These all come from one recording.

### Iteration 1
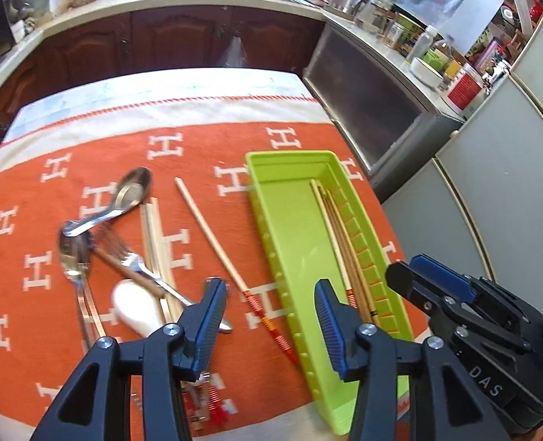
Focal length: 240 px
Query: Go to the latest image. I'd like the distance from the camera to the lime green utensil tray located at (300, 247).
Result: about 10.2 inches

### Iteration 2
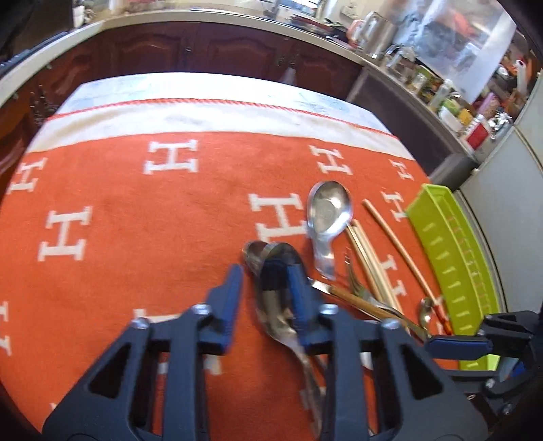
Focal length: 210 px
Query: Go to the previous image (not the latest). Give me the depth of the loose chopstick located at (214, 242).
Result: about 9.2 inches

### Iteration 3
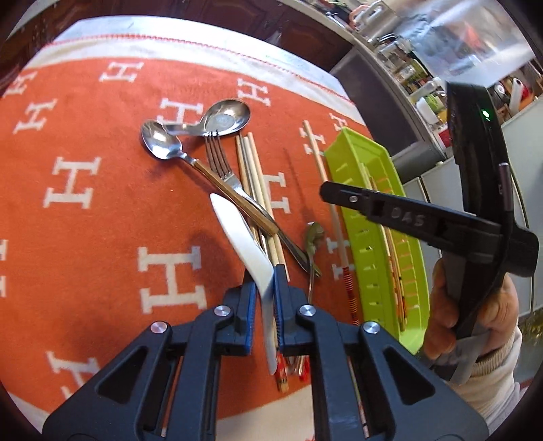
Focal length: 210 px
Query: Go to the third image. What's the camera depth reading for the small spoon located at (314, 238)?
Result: about 7.3 inches
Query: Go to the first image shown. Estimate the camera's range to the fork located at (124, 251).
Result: about 8.0 inches
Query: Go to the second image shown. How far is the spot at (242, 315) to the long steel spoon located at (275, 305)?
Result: about 0.8 inches
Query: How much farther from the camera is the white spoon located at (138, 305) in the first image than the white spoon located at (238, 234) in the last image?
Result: 2.7 inches
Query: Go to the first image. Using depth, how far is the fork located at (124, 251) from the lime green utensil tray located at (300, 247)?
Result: about 7.4 inches
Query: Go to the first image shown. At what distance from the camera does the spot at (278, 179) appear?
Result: about 11.4 inches
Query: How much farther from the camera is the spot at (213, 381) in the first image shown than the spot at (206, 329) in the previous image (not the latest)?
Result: 4.0 inches
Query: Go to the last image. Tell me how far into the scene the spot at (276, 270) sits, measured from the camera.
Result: about 4.3 inches
